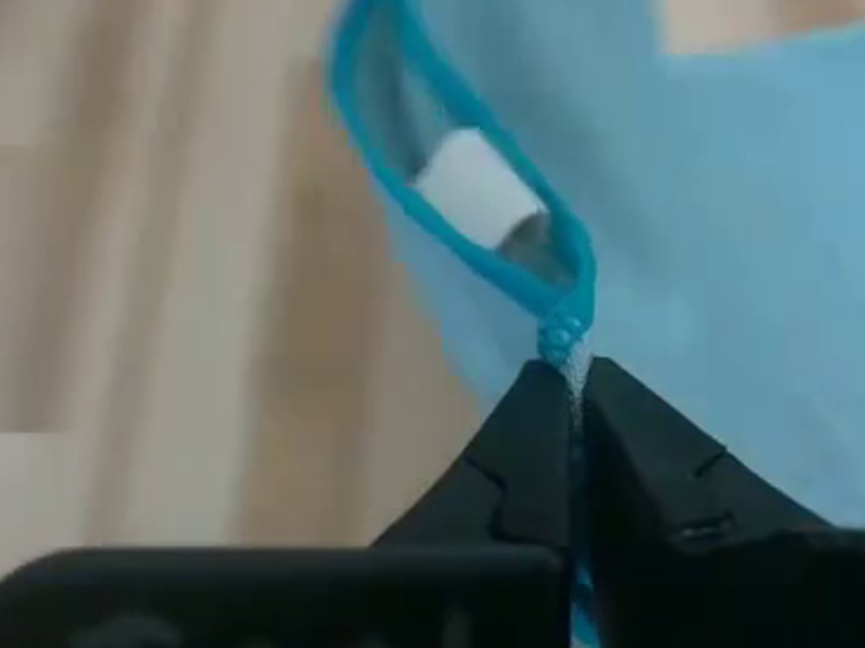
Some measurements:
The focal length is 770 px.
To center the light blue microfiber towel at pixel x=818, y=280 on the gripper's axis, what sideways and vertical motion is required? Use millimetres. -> Move the gripper 98 millimetres to the right and 39 millimetres down.
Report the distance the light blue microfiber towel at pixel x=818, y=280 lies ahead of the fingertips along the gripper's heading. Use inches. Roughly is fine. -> 5 inches or so.
